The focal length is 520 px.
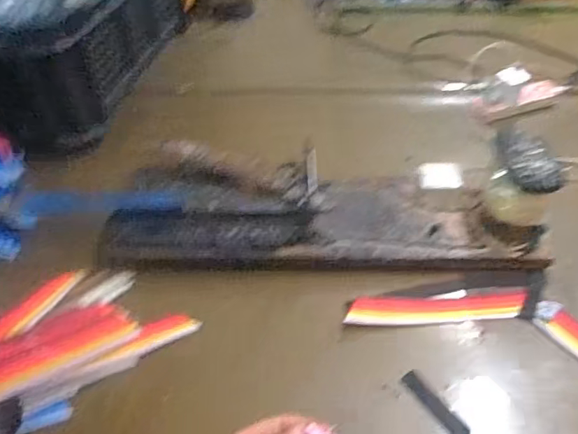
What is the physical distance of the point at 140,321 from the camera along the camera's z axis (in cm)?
56.3

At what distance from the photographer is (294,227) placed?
0.598 metres

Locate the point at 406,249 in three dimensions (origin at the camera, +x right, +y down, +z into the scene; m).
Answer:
(0.134, 0.037, 0.584)

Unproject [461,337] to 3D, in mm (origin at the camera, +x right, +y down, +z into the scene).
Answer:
(175, 122, 516)

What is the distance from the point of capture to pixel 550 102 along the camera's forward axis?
84.3 centimetres

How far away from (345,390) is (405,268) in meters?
0.154

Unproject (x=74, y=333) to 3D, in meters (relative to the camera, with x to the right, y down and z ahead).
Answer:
(-0.216, 0.118, 0.534)

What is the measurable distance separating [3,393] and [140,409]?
0.393 ft

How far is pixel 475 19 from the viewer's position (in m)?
1.124

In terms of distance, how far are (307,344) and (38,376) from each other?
0.256 meters

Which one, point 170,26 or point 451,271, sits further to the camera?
point 170,26

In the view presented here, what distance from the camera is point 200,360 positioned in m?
0.540

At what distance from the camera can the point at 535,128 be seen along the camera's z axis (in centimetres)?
80.0

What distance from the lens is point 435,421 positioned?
45.4 centimetres

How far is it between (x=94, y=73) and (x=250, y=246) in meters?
0.437

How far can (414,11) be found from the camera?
1.187 metres

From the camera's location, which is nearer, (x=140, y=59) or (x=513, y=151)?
(x=513, y=151)

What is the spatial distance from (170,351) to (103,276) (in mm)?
134

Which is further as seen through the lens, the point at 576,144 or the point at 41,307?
the point at 576,144

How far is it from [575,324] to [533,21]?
0.817 meters

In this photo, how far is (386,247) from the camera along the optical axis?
1.924ft

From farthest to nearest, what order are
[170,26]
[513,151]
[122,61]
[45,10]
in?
[170,26] > [122,61] > [45,10] > [513,151]

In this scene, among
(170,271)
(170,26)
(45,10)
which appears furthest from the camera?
(170,26)
